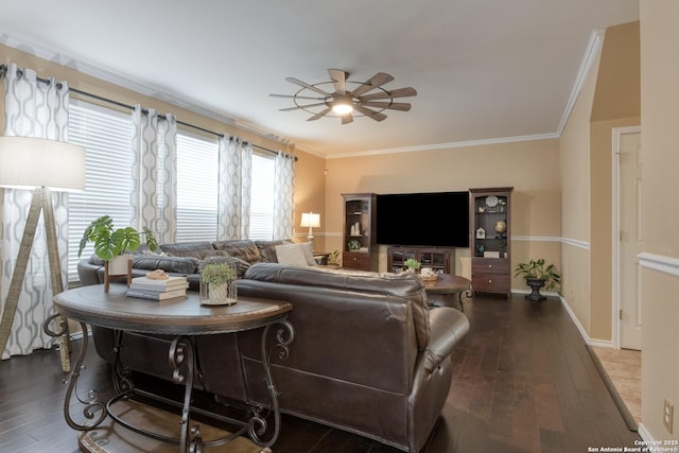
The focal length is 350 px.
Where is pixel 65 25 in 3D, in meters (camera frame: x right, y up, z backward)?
(-2.30, 1.68, -2.96)

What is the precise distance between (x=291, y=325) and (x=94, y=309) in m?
0.91

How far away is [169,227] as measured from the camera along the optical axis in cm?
449

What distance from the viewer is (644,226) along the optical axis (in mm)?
1951

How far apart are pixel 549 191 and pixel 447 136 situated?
198 cm

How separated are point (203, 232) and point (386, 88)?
3.21m

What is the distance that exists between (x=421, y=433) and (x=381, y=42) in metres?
3.01

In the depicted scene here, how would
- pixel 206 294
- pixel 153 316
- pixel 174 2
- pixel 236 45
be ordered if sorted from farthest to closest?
1. pixel 236 45
2. pixel 174 2
3. pixel 206 294
4. pixel 153 316

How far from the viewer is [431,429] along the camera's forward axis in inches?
76.4

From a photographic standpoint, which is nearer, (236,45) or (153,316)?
(153,316)

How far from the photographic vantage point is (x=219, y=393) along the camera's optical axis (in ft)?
7.15

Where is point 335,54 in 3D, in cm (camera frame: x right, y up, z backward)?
(-4, 164, -338)

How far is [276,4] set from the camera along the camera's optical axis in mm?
2648

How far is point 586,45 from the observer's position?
316 cm

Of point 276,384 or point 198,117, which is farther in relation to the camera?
point 198,117

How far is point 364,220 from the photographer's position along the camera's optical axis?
745cm

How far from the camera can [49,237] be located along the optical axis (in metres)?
2.91

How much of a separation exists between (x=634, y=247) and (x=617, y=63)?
1.69 metres

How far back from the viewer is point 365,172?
771cm

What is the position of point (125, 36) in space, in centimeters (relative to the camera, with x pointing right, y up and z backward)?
(-189, 168, -312)

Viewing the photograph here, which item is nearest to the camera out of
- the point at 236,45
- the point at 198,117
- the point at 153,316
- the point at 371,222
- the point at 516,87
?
the point at 153,316

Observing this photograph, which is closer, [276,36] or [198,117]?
[276,36]

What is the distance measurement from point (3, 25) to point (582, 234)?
585 centimetres
